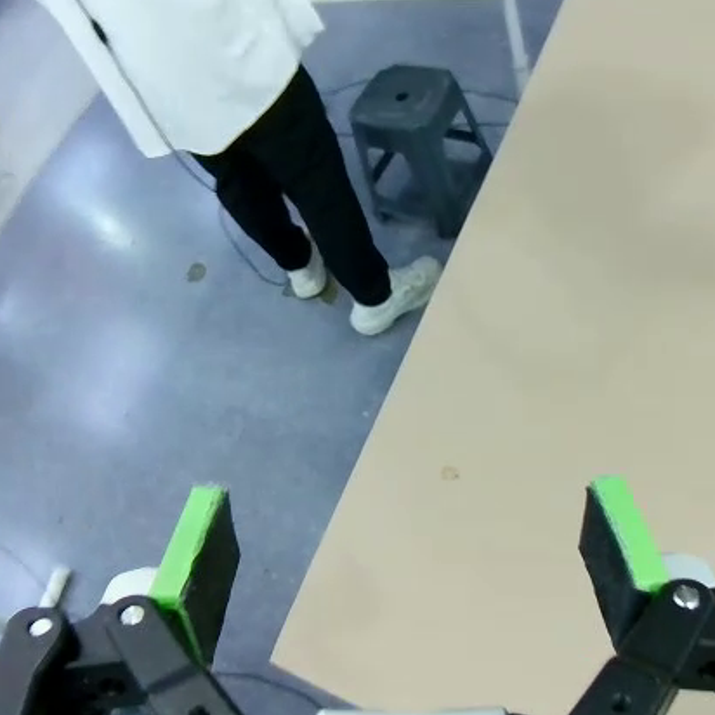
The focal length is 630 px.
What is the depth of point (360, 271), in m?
1.608
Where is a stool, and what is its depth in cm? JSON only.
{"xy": [405, 113], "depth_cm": 163.8}
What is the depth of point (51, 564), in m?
1.737
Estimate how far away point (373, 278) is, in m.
1.646
